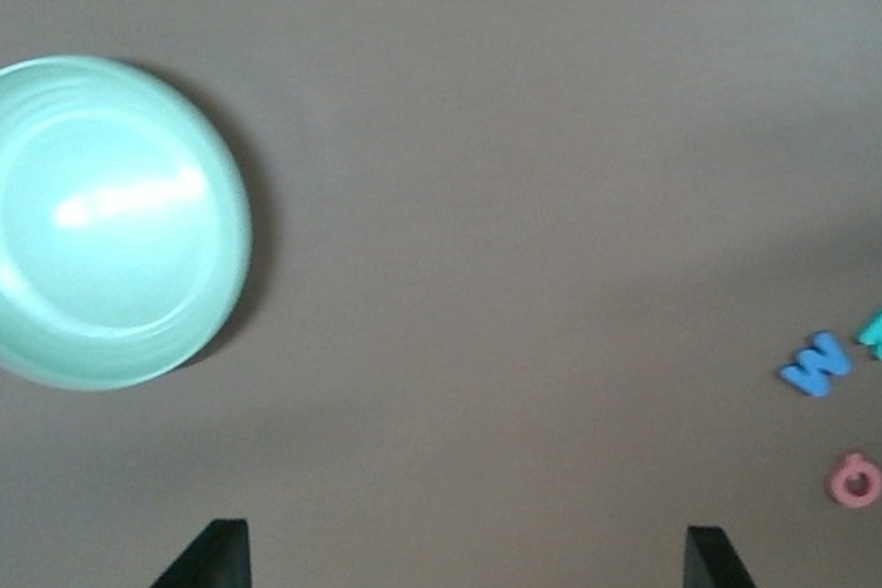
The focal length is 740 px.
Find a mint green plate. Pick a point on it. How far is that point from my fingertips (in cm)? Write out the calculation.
Where the fingertips would meet: at (468, 561), depth ≈ 16.4 cm
Mint green plate: at (79, 215), depth ≈ 45.8 cm
Ahead = object depth − fingertip depth = 45.8 − 16.4 = 29.4 cm
Right of the fingertips ≈ -26.2 cm
Down from the fingertips ≈ -10.4 cm
Total distance = √(ahead² + right² + down²) = √(29.4² + (-26.2)² + (-10.4)²) = 40.7 cm
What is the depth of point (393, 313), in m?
0.474
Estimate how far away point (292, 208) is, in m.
0.462
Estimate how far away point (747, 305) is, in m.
0.476
